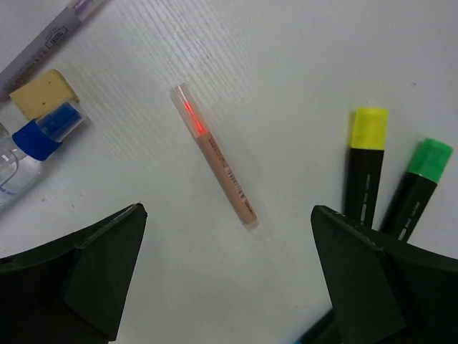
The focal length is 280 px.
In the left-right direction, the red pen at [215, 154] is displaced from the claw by 0.9 cm to the left.
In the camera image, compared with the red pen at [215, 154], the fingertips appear lower.
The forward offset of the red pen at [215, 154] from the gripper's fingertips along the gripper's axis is 6.2 cm.
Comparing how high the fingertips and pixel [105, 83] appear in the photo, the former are lower.
